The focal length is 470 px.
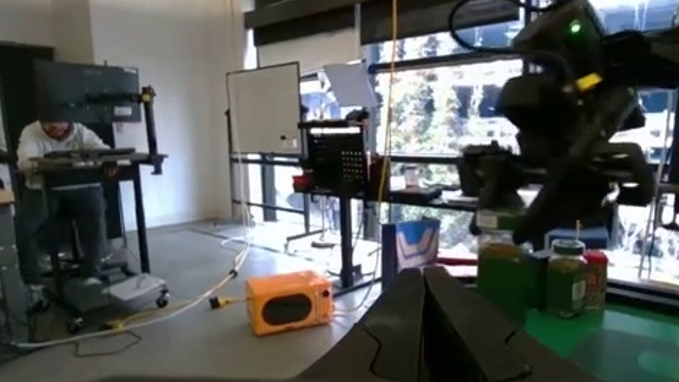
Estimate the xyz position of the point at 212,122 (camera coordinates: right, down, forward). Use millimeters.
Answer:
(-1312, -709, 5019)

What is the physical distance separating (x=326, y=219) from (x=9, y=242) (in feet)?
6.938

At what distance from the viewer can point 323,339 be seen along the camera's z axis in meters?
2.519

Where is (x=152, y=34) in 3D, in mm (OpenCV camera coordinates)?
(-1715, -1447, 4519)

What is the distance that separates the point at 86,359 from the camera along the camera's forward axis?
7.982 ft

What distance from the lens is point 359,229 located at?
3.603 metres

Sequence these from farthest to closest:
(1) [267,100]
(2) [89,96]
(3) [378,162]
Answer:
(1) [267,100] → (2) [89,96] → (3) [378,162]

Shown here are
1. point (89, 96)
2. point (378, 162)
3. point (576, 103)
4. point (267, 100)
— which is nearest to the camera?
point (576, 103)

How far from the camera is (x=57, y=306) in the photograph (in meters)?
3.147

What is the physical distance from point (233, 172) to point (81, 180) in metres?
2.172

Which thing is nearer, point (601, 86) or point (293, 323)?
point (601, 86)

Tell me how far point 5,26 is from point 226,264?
8.681ft

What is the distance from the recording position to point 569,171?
356mm

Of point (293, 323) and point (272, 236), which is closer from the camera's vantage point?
point (293, 323)

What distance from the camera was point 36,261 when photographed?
9.899 ft

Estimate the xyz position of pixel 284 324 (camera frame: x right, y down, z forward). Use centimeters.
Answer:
(-30.3, 74.8, 262.4)

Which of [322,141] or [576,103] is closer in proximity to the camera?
[576,103]

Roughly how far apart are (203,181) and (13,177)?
2167 millimetres

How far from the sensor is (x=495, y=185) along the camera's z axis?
1.377ft

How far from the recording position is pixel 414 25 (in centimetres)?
357.7

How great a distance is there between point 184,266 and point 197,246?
1.947 feet

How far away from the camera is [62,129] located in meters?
2.893

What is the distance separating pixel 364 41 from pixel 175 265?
2387 millimetres
